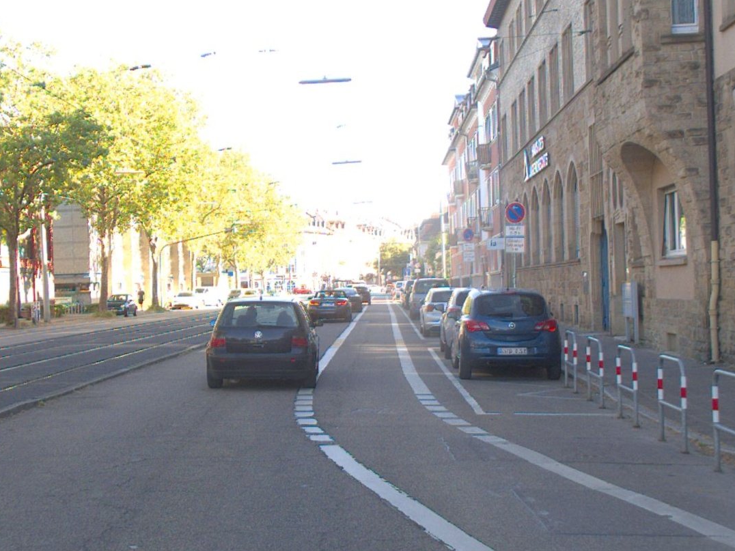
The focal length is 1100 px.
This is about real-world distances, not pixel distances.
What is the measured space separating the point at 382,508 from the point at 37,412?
697 centimetres

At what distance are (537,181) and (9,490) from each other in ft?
114

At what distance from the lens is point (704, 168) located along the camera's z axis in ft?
62.4

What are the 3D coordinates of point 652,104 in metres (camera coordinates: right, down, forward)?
(4.89, -2.81, 19.49)

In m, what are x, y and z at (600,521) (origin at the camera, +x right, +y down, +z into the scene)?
(1.53, 1.55, 7.41)

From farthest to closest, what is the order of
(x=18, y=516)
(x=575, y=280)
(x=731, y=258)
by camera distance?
(x=575, y=280) > (x=731, y=258) > (x=18, y=516)

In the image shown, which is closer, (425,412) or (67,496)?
(67,496)

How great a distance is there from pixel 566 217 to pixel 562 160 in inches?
73.5

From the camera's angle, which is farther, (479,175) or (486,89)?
(479,175)

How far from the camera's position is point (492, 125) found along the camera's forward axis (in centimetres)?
5593

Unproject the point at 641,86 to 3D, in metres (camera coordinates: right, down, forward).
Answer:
(4.81, -3.18, 19.92)

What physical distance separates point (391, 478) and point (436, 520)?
1554 millimetres

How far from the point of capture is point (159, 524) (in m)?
7.05

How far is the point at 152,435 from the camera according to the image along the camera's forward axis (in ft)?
36.7

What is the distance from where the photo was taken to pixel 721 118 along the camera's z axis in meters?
19.2

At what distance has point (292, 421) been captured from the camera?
12552mm

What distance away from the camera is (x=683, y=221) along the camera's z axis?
22.2m

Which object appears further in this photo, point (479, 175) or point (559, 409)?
point (479, 175)

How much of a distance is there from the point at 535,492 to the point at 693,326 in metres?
12.9

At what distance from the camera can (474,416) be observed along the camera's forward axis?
1303 cm

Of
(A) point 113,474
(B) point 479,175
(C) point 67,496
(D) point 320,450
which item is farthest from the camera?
(B) point 479,175

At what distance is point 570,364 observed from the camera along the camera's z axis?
19990mm

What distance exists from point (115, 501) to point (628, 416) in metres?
7.27
